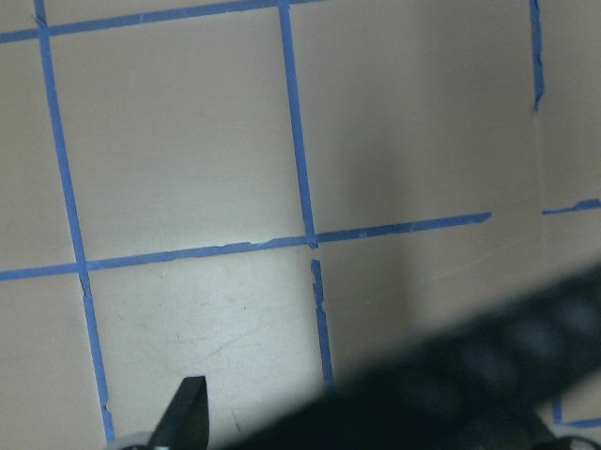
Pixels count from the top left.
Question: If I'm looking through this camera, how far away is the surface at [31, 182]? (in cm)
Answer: 43.3

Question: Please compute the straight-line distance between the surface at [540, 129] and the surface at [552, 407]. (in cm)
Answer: 29.9

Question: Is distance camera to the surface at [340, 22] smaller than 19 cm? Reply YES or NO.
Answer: NO

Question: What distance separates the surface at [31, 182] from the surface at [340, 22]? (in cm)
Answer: 34.7

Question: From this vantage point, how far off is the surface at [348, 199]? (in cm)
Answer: 44.7

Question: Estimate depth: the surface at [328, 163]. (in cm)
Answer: 44.3

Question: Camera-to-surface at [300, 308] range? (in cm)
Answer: 45.8

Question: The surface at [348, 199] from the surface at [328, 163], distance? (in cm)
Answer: 4.2

